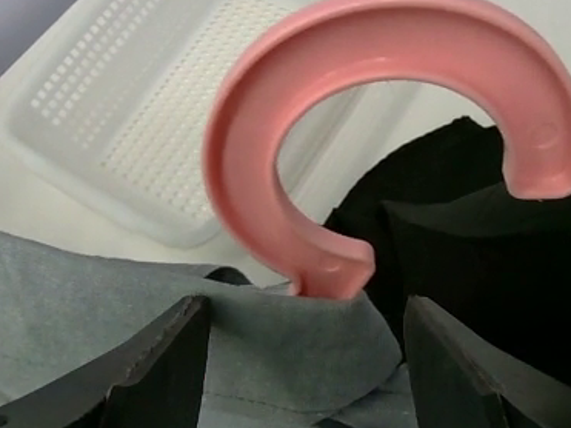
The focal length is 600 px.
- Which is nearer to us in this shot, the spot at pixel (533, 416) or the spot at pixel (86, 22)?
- The spot at pixel (533, 416).
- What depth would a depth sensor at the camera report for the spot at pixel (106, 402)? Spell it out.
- Three inches.
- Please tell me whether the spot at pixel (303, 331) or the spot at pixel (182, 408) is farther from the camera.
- The spot at pixel (303, 331).
